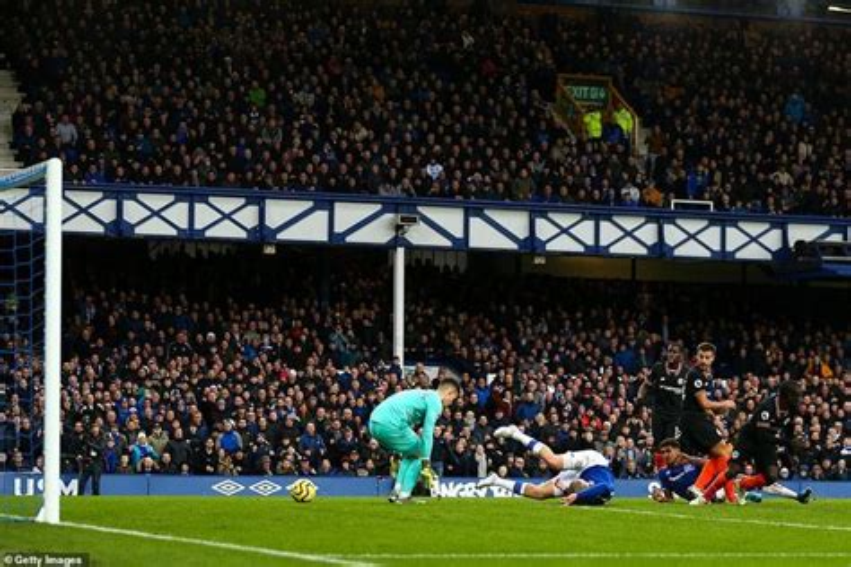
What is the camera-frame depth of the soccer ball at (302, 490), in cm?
2268.8
